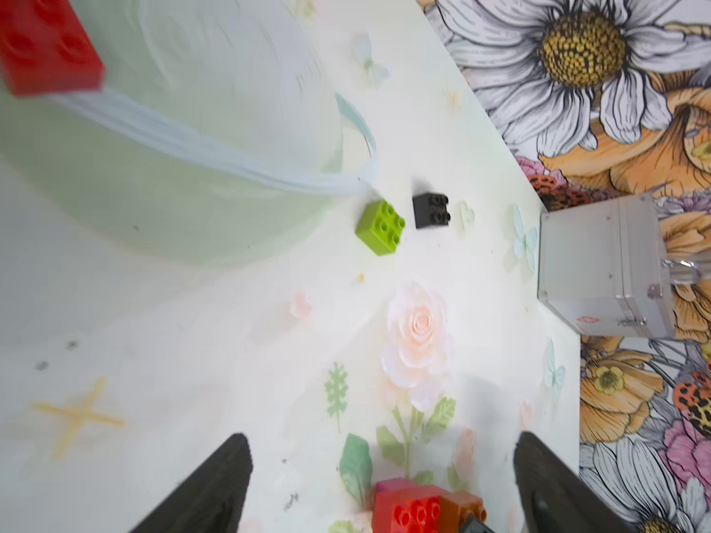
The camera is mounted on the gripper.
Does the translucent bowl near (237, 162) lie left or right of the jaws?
Left for the translucent bowl near (237, 162).
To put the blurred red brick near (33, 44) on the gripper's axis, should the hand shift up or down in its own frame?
Shift up.
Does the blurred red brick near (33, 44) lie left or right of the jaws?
Left for the blurred red brick near (33, 44).
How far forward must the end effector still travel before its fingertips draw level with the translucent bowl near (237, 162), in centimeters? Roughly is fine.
Roughly 14 centimeters ahead of the tips.
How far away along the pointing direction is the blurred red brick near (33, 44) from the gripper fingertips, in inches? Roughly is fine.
3 inches.
